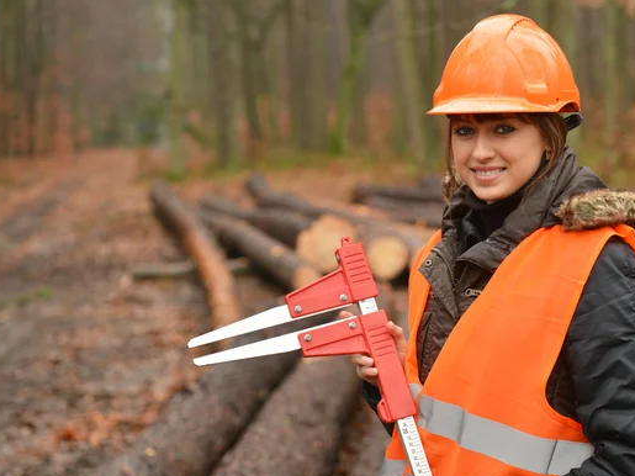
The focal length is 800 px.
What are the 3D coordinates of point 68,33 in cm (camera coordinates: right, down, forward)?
(-1342, -1100, 4330)

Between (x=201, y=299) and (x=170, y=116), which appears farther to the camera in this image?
(x=170, y=116)

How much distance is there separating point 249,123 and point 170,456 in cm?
2075

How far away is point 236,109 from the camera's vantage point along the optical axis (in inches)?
932

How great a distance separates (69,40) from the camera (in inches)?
1684

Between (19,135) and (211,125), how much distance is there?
8.55 meters

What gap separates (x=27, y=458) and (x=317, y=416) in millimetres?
1923

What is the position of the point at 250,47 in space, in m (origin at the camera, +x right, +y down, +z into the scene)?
(-2.14, -6.12, 25.66)

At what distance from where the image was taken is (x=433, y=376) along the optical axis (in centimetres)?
202

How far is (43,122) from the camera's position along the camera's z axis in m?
41.5

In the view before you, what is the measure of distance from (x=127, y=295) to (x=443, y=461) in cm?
828

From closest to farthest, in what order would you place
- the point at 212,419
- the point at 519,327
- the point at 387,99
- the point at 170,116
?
the point at 519,327 → the point at 212,419 → the point at 170,116 → the point at 387,99

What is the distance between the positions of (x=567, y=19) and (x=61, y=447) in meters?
10.7

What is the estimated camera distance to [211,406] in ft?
16.4

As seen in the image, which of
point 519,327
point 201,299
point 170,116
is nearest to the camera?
point 519,327

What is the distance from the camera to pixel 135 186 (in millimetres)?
22578

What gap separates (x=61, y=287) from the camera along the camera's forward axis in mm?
10558

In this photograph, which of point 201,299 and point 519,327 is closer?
point 519,327

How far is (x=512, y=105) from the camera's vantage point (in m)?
1.95

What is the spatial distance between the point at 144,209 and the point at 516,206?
641 inches

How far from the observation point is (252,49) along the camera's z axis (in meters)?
25.8

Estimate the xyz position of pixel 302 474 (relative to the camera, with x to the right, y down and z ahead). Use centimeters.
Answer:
(-8, 132, 444)

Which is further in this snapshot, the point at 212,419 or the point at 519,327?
the point at 212,419
